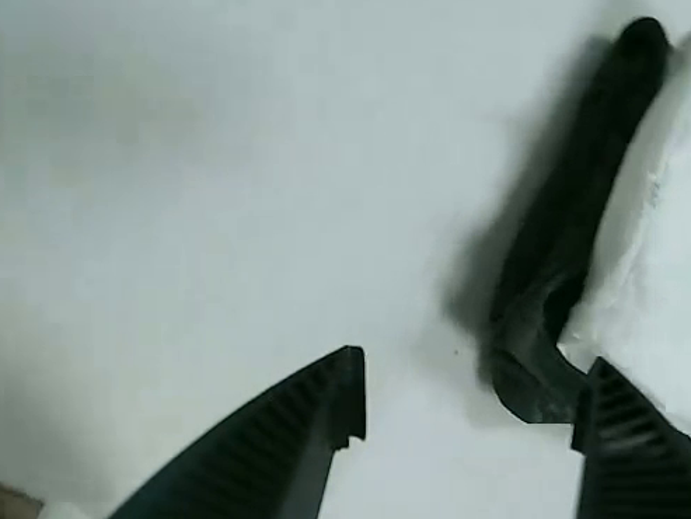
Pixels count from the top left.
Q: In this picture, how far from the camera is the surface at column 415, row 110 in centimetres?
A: 25.5
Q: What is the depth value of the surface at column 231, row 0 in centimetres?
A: 23.3
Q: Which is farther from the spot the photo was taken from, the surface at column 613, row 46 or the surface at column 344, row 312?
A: surface at column 613, row 46
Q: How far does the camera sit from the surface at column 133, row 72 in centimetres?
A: 22.2
